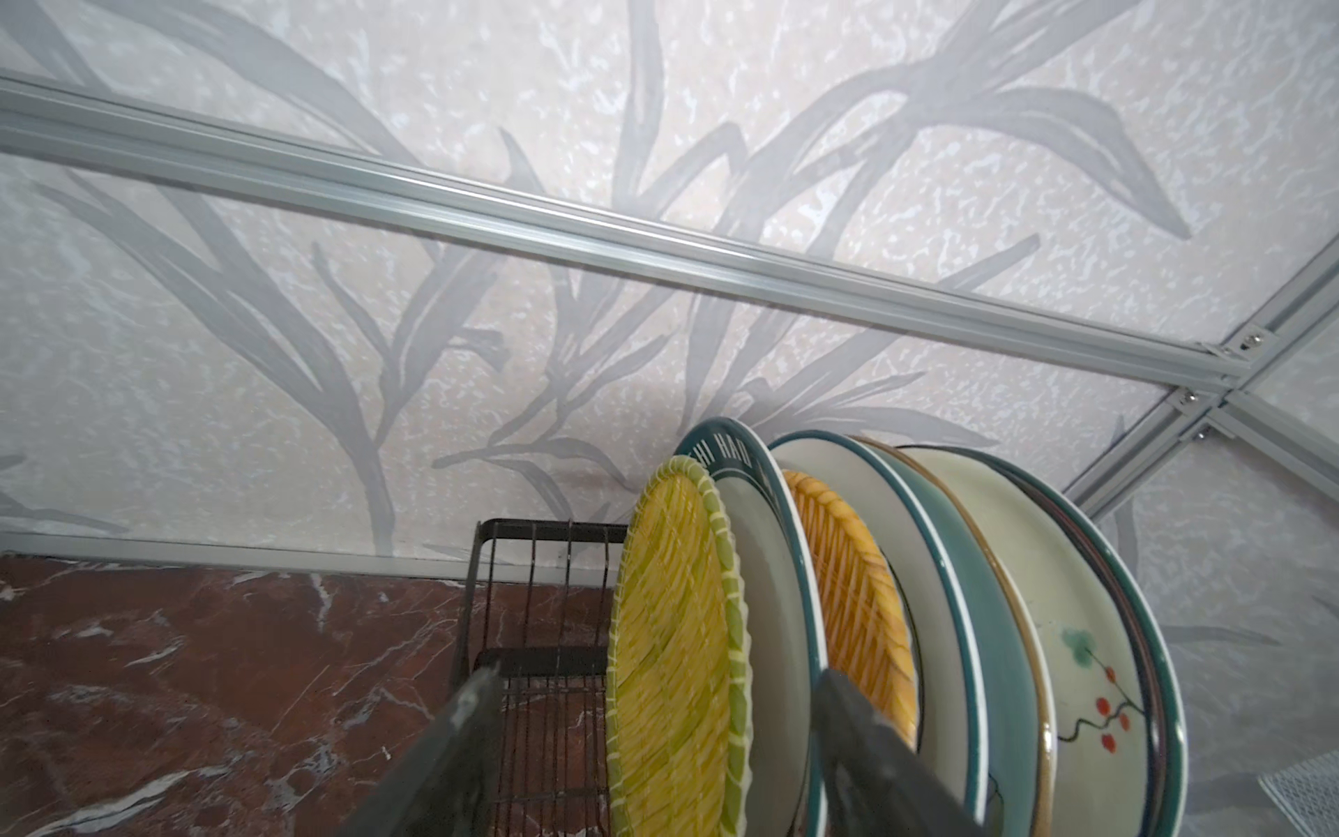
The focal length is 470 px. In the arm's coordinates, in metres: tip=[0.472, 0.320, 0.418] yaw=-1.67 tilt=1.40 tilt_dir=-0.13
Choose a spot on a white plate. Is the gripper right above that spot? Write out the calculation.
White plate: at (830, 457)
Where the gripper would land: below the image
Error right in the image ≈ 0.088 m
Error up in the image ≈ 0.123 m
Image right, in the arm's axes = (cos(yaw), sin(yaw)) = (cos(-1.67), sin(-1.67)) = (-0.099, -0.995)
Image up, in the arm's axes = (-sin(yaw), cos(yaw)) = (0.995, -0.099)
Move = error right * image right + error up * image up = 0.088 * (-0.099, -0.995) + 0.123 * (0.995, -0.099) = (0.114, -0.100) m
Goal = tip + move = (0.472, 0.320) + (0.114, -0.100) = (0.586, 0.220) m
Distance to move = sqrt(0.114^2 + (-0.100)^2) = 0.152 m
Lined up (within 0.02 m)? 0.152 >= 0.02, so no
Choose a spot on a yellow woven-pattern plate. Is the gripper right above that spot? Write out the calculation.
Yellow woven-pattern plate: at (676, 675)
Where the gripper would land: below the image
Error right in the image ≈ 0.028 m
Error up in the image ≈ 0.062 m
Image right, in the arm's axes = (cos(yaw), sin(yaw)) = (cos(-1.67), sin(-1.67)) = (-0.099, -0.995)
Image up, in the arm's axes = (-sin(yaw), cos(yaw)) = (0.995, -0.099)
Move = error right * image right + error up * image up = 0.028 * (-0.099, -0.995) + 0.062 * (0.995, -0.099) = (0.059, -0.034) m
Goal = tip + move = (0.472, 0.320) + (0.059, -0.034) = (0.531, 0.286) m
Distance to move = sqrt(0.059^2 + (-0.034)^2) = 0.068 m
Lined up (within 0.02 m)? 0.068 >= 0.02, so no
